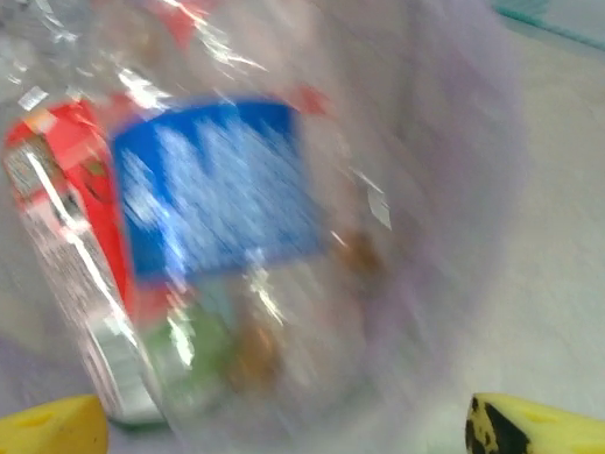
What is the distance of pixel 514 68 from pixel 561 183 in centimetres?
13.8

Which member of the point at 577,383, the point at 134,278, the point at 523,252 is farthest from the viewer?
the point at 523,252

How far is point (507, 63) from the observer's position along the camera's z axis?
49.7 centimetres

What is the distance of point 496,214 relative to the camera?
1.428 feet

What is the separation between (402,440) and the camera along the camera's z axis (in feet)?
1.220

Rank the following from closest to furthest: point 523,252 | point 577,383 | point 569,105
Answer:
1. point 577,383
2. point 523,252
3. point 569,105

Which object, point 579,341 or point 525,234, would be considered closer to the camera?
point 579,341

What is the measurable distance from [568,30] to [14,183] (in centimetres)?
56.1

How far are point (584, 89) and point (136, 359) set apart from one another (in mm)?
497

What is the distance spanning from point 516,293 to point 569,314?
4.3 cm

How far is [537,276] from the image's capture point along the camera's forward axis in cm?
40.7

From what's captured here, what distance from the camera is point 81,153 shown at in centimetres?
14.1

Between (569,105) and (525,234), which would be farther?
(569,105)

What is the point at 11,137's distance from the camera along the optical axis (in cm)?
14.7

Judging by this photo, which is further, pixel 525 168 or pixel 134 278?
pixel 525 168

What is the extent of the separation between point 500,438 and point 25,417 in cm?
8.4

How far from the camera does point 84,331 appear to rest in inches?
5.91

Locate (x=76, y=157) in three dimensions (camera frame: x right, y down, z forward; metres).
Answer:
(-0.071, -0.022, 0.141)

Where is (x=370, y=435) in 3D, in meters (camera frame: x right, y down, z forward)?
(0.056, 0.175, 0.377)

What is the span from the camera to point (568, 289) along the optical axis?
399 mm

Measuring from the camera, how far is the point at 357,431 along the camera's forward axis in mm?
380

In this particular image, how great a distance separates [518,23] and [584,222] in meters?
0.241

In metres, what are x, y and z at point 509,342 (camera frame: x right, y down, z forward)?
(0.174, 0.098, 0.389)
